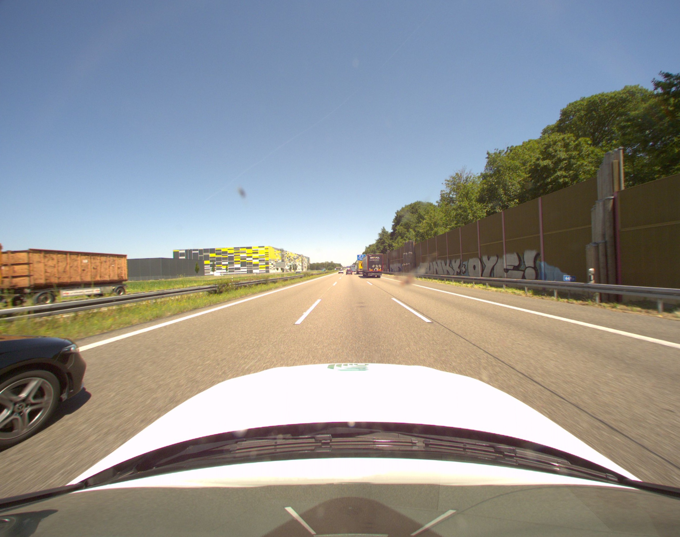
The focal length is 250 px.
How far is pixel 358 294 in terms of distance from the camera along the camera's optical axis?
15.4 m

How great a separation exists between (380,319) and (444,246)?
96.1ft

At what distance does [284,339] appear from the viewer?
5.71 meters

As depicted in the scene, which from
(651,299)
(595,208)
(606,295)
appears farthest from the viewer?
(595,208)

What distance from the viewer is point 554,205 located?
15.7 meters

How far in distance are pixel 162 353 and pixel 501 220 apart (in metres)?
23.8

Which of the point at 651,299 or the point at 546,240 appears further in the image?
the point at 546,240

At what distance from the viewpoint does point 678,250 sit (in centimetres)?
874

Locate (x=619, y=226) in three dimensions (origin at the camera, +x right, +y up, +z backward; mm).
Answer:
(11456, 1663, -10624)

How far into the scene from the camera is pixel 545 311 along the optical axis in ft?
27.2

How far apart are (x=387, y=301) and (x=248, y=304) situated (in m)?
6.43

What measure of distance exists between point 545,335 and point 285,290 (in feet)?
54.1

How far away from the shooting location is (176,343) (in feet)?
18.0

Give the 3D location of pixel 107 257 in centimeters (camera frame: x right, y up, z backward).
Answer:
(-1998, 82, -2139)

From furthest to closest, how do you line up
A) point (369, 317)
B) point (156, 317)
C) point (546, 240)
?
1. point (546, 240)
2. point (156, 317)
3. point (369, 317)

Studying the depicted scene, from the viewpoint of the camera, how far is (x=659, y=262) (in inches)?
367

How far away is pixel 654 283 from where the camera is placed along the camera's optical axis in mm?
9478

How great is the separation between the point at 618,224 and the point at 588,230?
331 centimetres

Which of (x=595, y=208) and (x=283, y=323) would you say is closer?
(x=283, y=323)

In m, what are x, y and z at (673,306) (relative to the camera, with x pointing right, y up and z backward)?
(11.12, -1.31, -8.60)

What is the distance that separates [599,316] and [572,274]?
30.1 feet

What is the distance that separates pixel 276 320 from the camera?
7.82 metres

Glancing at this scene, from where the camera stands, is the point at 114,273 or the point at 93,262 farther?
the point at 114,273
